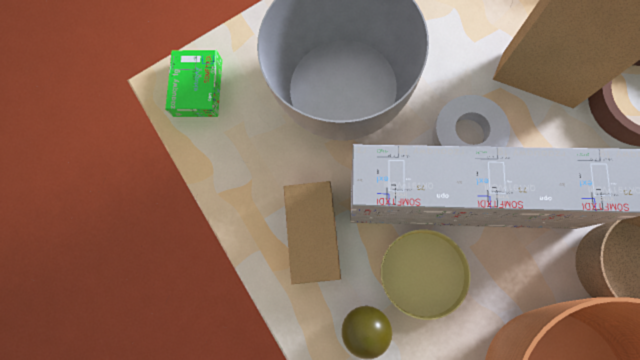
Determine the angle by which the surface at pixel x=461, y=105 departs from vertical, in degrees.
90
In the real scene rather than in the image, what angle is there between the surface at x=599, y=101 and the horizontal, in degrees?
89
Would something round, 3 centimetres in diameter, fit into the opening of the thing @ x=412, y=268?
Yes
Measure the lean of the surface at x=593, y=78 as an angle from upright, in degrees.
0
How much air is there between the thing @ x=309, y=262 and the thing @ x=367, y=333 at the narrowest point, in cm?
3
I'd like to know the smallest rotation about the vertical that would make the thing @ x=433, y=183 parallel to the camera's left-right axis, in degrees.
2
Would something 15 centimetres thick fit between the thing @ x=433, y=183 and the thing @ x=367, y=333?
No
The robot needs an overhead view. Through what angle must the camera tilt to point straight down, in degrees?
13
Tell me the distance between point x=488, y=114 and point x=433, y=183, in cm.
14
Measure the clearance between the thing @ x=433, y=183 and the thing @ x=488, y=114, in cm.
1
